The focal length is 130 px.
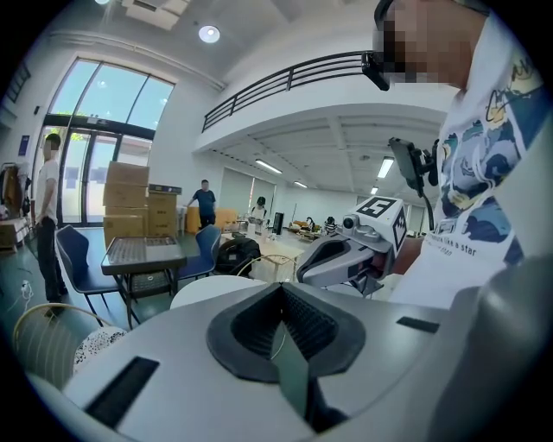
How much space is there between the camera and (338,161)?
3164 mm

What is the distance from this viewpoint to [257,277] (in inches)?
75.31

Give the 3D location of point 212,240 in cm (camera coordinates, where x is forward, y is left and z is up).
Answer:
(121.2, 64.3, -19.4)

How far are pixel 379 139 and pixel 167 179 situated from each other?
5033 mm

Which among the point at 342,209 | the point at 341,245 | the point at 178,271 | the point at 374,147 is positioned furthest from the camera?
the point at 342,209

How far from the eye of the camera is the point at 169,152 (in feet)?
9.125

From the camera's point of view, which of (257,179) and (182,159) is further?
(257,179)

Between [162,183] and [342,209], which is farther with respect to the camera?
[342,209]

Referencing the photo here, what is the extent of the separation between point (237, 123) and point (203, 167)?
2.330 meters

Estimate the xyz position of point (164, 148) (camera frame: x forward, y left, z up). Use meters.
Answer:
(2.640, 3.102, 1.982)

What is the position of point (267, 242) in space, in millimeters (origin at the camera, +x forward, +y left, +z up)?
(2293, 185, -377)

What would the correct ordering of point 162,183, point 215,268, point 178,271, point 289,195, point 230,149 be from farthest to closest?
point 289,195 > point 230,149 > point 162,183 > point 215,268 > point 178,271

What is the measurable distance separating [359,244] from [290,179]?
18.088 feet

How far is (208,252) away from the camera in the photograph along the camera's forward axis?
124.2 cm

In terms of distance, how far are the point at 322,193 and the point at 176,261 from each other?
5.298 meters

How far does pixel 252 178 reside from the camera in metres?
5.524

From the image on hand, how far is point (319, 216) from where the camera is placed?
5.260 m

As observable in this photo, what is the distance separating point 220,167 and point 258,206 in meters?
2.588

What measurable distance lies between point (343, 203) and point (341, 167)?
1.689 metres

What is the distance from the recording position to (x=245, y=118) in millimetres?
1904

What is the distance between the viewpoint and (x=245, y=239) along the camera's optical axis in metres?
1.580

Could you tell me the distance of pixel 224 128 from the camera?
7.561ft

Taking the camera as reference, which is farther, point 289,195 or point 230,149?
point 289,195
